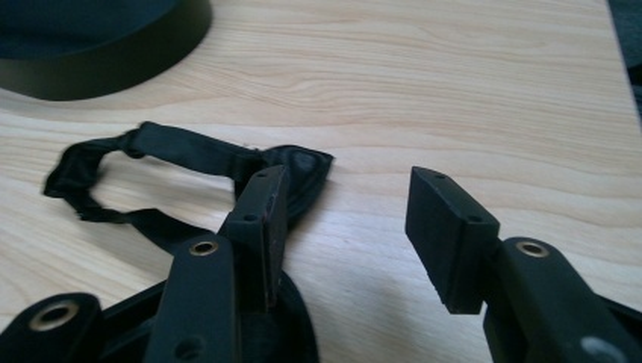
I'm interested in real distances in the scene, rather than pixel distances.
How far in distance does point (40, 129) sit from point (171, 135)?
10.8 centimetres

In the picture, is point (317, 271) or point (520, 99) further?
point (520, 99)

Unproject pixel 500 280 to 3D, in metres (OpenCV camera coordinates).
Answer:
(0.037, 0.020, 0.066)

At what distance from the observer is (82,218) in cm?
15.0

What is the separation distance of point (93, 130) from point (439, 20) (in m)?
0.23

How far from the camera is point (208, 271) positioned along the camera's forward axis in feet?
0.20

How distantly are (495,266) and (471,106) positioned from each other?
131mm

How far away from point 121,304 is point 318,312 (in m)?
0.07

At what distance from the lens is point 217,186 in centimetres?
15.8

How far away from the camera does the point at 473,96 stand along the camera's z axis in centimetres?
18.2

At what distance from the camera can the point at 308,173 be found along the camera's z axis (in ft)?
0.49

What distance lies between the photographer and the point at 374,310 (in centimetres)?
12.2

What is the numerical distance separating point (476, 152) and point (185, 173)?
0.471 feet

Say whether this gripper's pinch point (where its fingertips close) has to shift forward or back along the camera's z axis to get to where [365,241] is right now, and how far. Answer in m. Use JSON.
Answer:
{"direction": "forward", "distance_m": 0.025}

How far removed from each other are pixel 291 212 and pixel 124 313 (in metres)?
0.09

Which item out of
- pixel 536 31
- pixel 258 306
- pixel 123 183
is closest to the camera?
pixel 258 306

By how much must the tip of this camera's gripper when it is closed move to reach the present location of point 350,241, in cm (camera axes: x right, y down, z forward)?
(0.4, 1.9, 2.6)

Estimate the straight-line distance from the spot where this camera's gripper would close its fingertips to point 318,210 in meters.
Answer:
0.04

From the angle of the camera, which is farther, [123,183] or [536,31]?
[536,31]

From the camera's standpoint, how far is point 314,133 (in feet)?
0.57

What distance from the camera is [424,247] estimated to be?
0.09 m

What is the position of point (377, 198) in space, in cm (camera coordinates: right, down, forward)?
(2.6, 0.8, 14.9)

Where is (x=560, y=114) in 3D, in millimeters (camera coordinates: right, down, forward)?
(126, -35, 170)

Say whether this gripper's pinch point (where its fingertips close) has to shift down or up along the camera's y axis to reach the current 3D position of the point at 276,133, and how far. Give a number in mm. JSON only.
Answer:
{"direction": "up", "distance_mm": 32}

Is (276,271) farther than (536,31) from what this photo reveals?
No

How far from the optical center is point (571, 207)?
0.461 feet

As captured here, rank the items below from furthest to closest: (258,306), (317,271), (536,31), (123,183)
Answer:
1. (536,31)
2. (123,183)
3. (317,271)
4. (258,306)
